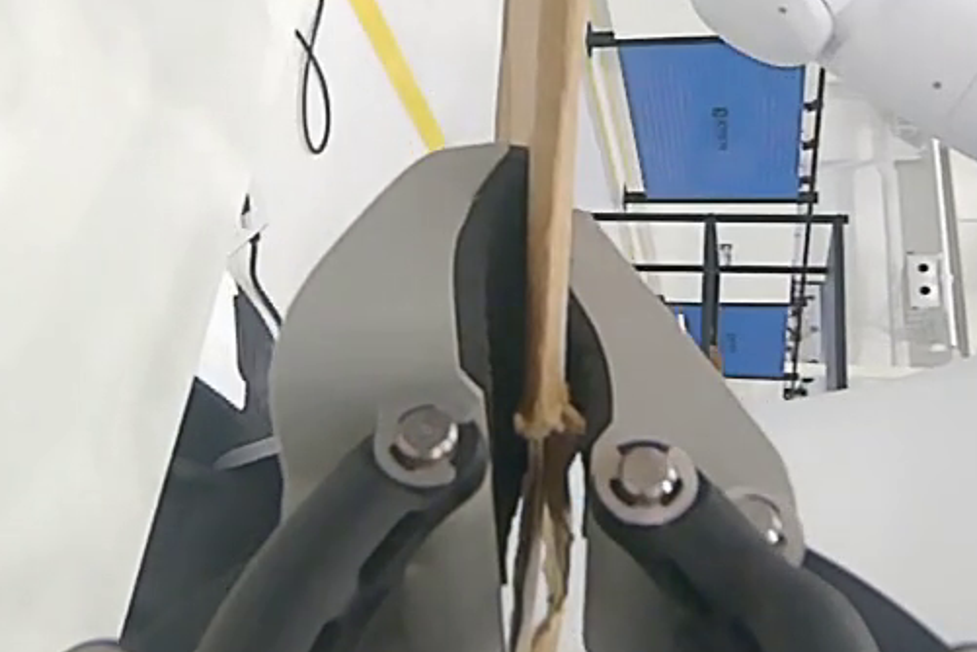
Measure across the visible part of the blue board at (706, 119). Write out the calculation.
Physical size ≈ 77.3 cm
Edges: (633, 118), (800, 122)
Size in the image = sqrt((800 - 633)^2 + (122 - 118)^2) = 167 px
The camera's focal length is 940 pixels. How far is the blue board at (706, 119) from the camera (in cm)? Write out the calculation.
Depth = focal length * physical size / size in the image = 940 * 77.3 / 167 = 435.1 cm
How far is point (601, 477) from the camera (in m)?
0.09
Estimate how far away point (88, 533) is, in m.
0.40
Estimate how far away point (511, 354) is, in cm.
11.4
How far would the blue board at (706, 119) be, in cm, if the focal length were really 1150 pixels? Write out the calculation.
Depth = focal length * physical size / size in the image = 1150 * 77.3 / 167 = 532.3 cm
